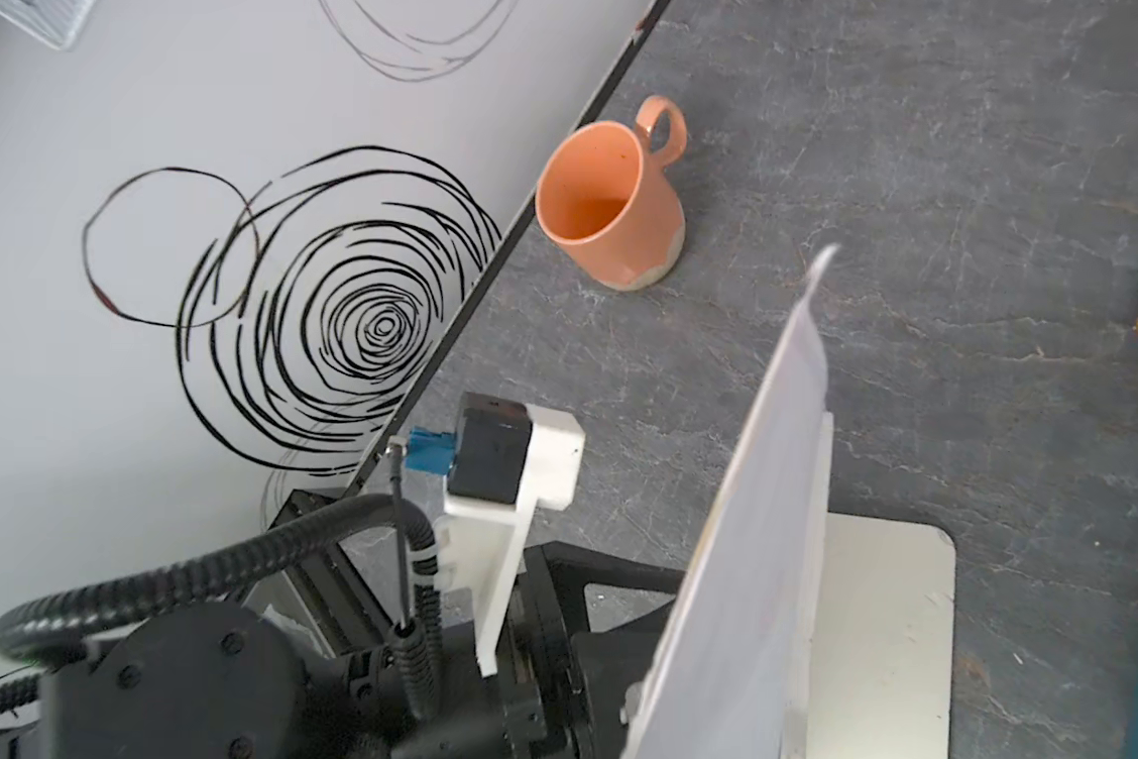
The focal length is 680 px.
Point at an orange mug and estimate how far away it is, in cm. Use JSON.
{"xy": [590, 165], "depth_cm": 50.7}
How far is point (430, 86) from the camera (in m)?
0.573
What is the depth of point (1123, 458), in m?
0.370
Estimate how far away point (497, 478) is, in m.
0.243
